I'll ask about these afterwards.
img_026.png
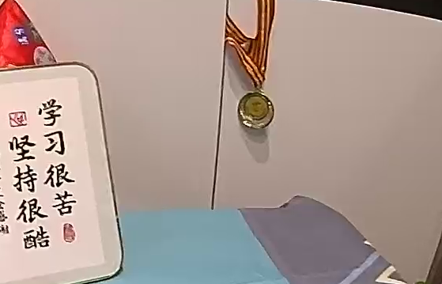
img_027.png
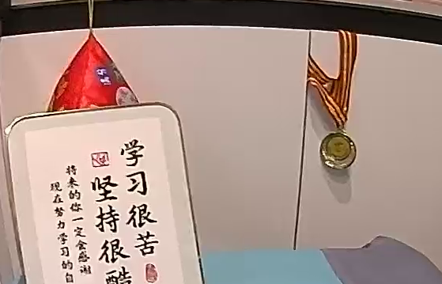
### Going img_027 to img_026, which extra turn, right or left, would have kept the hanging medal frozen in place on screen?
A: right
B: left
B

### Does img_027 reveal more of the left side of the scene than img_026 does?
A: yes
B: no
A

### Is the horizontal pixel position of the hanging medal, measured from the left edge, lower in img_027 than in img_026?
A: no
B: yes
A

